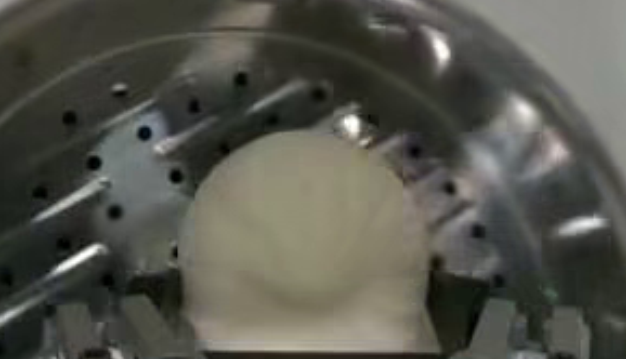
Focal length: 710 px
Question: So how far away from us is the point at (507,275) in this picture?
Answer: 318 mm

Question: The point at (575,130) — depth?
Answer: 264 mm

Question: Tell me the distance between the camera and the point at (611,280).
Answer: 266 mm

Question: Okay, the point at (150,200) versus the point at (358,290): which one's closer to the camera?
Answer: The point at (358,290)

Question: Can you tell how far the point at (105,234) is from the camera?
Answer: 295 mm

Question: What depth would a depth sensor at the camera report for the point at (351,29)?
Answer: 296 mm

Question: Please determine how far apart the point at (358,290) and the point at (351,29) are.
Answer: 125 mm

